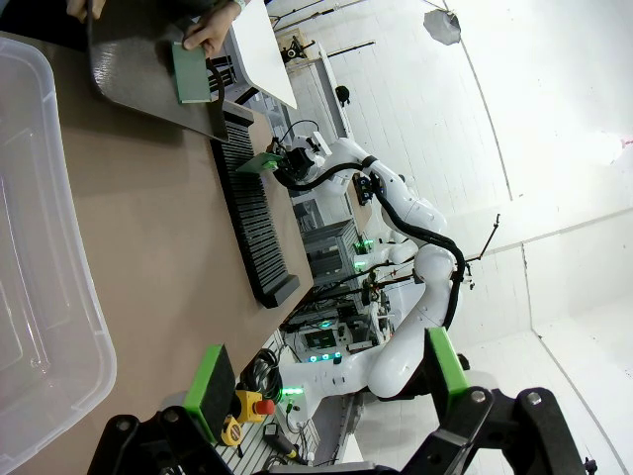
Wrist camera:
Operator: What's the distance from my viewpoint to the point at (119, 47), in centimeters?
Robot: It's roughly 41.3 centimetres from the lens.
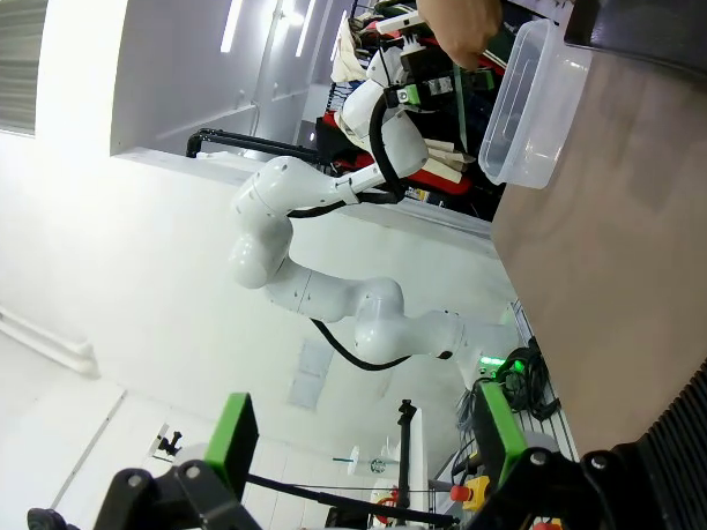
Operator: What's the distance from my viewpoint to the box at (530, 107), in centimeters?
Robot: It's roughly 62.2 centimetres from the lens.
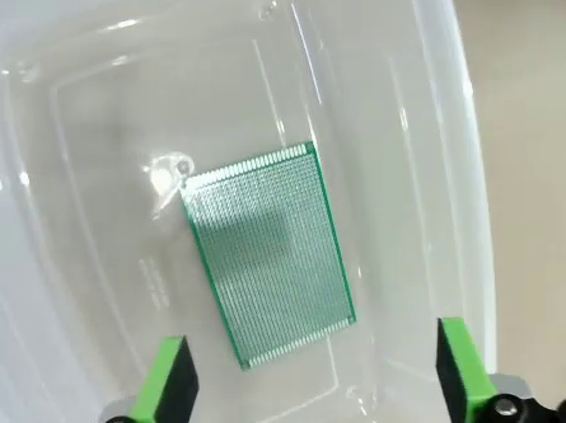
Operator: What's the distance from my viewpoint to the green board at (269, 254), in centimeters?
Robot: It's roughly 27.0 centimetres from the lens.
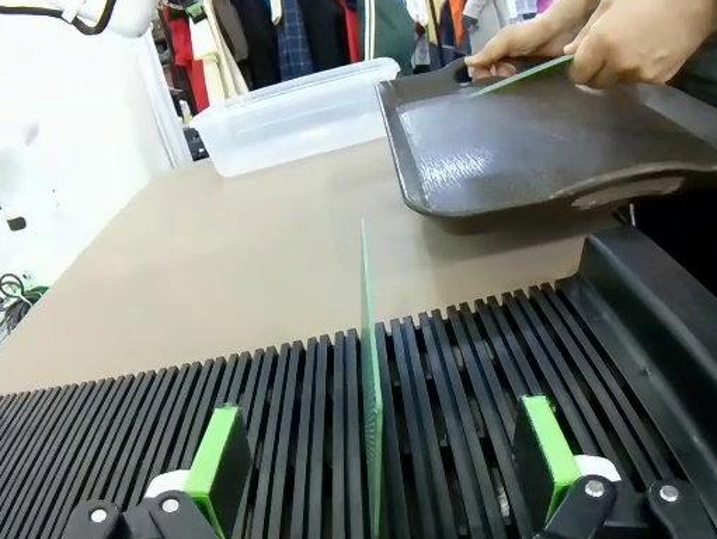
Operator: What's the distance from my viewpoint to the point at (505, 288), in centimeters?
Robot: It's roughly 30.8 centimetres from the lens.
